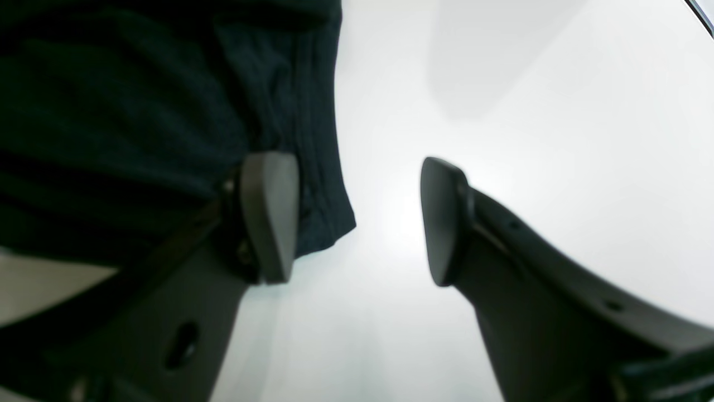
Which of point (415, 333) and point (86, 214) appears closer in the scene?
point (86, 214)

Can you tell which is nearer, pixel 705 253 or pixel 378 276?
pixel 378 276

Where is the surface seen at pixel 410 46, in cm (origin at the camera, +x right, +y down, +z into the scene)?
(3.9, -11.5, 22.6)

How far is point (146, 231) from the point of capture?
5.36 inches

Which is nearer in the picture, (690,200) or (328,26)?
(328,26)

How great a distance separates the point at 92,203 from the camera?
0.137m

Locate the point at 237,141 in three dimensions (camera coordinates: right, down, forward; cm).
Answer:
(-6.4, -3.2, 16.4)

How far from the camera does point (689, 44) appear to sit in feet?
1.279

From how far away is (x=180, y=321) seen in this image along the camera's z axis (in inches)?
2.52

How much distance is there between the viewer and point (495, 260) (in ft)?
0.236

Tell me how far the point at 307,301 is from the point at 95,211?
0.359 feet

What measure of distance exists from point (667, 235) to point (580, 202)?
127mm

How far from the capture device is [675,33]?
1.249 feet

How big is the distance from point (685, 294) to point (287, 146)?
0.401m

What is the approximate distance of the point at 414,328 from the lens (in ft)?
0.623

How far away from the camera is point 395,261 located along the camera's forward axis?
0.193 metres

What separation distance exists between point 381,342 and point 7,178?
19.5 cm

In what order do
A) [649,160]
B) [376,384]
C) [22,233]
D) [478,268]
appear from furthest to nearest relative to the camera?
[649,160], [376,384], [22,233], [478,268]

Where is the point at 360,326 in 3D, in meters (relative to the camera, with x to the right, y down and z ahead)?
(0.001, 0.073, 0.178)

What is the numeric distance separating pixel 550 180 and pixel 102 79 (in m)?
0.308

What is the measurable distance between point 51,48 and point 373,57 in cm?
17.4

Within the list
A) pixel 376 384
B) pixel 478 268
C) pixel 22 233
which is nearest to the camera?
pixel 478 268

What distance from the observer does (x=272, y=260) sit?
0.087 metres
